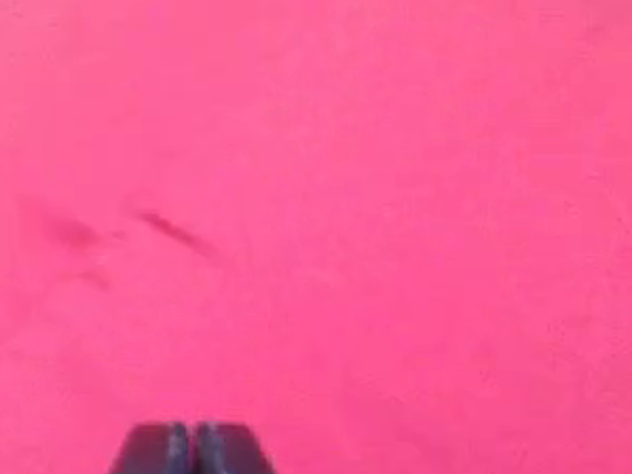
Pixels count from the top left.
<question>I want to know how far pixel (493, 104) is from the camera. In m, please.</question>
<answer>0.32</answer>
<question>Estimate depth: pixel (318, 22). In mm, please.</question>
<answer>346</answer>
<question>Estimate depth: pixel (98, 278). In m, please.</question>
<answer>0.31</answer>
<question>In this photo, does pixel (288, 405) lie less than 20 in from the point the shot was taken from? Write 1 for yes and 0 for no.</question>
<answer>1</answer>
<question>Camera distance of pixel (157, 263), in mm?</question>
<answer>312</answer>
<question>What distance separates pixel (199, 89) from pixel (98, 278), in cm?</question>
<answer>7</answer>
